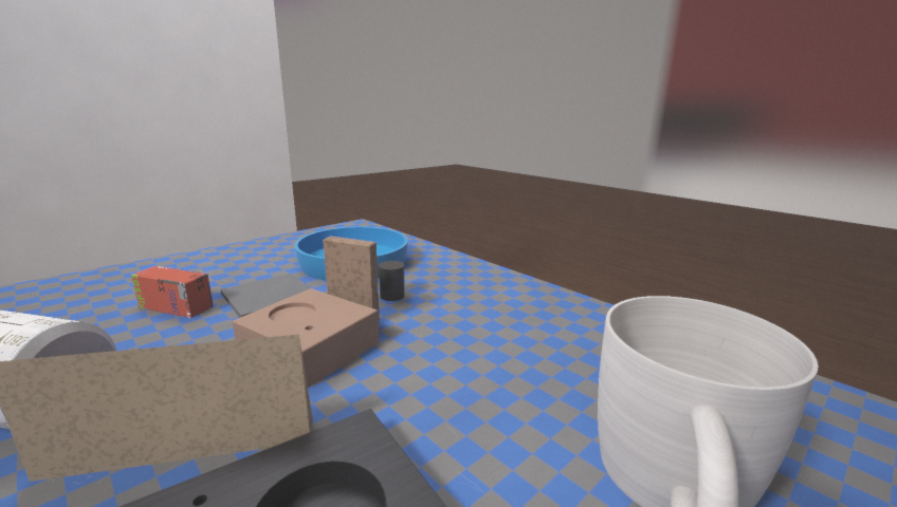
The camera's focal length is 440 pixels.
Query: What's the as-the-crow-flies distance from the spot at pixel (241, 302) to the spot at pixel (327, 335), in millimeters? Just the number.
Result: 126
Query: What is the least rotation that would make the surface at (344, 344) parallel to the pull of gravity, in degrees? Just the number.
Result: 0
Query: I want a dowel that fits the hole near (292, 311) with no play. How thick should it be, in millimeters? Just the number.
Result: 29
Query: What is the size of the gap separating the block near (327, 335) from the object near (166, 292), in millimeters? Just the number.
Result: 74
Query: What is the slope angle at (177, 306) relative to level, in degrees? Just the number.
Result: 90
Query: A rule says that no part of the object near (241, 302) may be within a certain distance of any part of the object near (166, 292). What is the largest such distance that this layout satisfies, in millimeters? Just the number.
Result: 11
